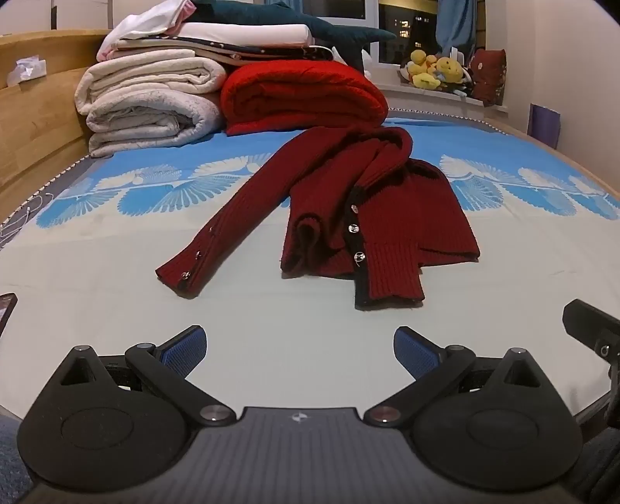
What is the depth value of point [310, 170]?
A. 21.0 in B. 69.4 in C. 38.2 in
A

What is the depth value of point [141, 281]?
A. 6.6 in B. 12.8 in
B

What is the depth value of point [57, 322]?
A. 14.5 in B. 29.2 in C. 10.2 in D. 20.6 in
C

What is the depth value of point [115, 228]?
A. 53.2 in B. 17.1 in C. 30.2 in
B

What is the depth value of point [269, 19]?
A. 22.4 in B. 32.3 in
B

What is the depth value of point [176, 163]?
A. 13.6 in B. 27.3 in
B

